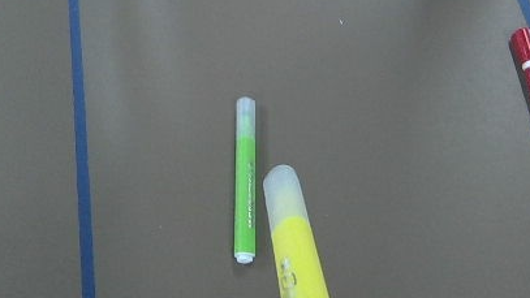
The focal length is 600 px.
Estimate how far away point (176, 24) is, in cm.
54.8
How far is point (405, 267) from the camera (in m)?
0.447
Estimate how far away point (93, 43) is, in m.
0.546
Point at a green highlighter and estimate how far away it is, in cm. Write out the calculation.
Location: (246, 106)
Opposite edges: (245, 96), (245, 263)
Apparent span = 263 − 96 = 167 px
True span ≈ 13.9 cm
Depth = focal length × true span / apparent span = 600 × 13.9 / 167 = 49.9 cm
